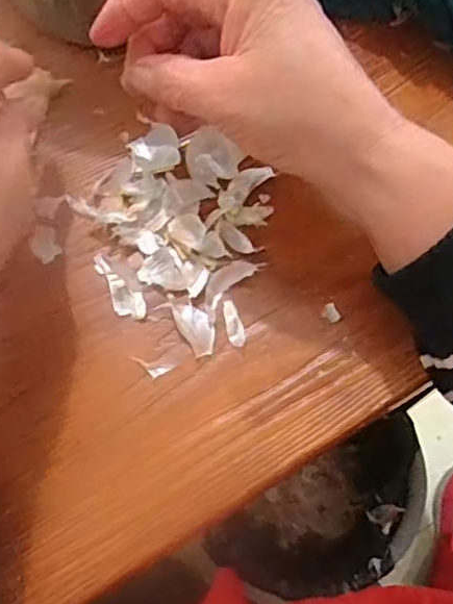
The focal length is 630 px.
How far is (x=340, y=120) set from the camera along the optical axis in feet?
0.889

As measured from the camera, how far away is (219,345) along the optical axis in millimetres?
330

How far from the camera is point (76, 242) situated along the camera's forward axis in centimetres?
35.3

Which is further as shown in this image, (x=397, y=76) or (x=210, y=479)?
(x=397, y=76)

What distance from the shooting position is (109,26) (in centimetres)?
31.1

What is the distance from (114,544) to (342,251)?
0.192 m

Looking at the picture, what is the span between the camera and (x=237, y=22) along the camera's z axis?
0.913ft

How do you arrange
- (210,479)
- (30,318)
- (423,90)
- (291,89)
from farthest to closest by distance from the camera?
(423,90), (30,318), (210,479), (291,89)

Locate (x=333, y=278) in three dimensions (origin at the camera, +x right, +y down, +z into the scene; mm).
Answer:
(57, -11, 343)

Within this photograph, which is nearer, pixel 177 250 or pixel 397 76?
pixel 177 250

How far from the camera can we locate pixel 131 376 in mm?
323

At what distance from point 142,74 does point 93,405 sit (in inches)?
6.33

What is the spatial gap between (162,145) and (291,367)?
143mm

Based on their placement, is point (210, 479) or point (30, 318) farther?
point (30, 318)

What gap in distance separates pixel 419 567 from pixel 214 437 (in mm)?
802

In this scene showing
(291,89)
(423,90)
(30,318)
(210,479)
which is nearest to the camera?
(291,89)

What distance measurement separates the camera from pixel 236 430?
1.037ft

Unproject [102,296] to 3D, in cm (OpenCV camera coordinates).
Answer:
(-6.6, -0.2, 34.0)

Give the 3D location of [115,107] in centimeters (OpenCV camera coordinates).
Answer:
(-6.3, -10.8, 37.6)

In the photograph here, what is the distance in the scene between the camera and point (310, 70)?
0.269m

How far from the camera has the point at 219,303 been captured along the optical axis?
1.103ft

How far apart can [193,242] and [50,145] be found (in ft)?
0.345

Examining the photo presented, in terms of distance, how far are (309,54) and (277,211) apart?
0.331ft
